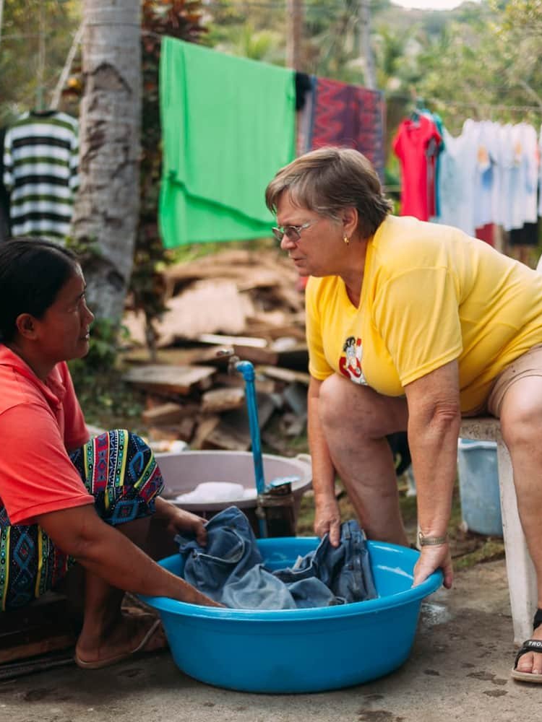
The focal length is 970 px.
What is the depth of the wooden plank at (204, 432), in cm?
516.8
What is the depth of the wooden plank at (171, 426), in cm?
523.0
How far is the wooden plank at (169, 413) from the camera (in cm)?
532.0
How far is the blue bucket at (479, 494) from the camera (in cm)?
334.4
